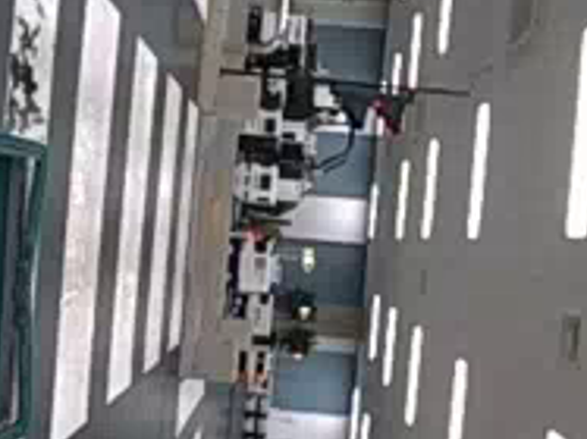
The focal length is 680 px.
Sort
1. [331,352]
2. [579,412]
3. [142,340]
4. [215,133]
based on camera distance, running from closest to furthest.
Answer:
[579,412]
[142,340]
[215,133]
[331,352]

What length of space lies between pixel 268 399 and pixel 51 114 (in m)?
13.233

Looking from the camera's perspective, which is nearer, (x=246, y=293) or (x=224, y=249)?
(x=224, y=249)

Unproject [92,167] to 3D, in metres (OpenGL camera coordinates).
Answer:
(-1.021, 0.262, -3.377)

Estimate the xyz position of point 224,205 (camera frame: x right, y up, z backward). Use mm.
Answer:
(-799, 157, -7689)

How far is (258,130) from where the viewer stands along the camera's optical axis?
931.5 centimetres

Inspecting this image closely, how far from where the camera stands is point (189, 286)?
6706 mm

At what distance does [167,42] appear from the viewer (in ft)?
16.096

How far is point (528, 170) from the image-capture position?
17.146 ft

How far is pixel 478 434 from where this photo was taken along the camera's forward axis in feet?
18.970

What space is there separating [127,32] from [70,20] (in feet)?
3.047

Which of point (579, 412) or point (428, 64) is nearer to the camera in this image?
point (579, 412)

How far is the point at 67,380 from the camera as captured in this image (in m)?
3.254

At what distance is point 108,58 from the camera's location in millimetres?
3516

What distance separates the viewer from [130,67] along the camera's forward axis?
394.4 cm

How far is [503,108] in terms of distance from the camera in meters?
6.031

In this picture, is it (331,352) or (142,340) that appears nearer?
(142,340)

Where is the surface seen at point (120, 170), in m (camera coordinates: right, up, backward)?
(-1.013, 0.284, -3.909)

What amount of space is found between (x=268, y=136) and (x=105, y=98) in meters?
5.946

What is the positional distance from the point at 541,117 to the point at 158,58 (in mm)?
2760

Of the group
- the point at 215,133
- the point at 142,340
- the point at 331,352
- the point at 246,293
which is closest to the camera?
the point at 142,340

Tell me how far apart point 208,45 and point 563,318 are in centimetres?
400.9

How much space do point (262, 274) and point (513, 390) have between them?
4879 millimetres
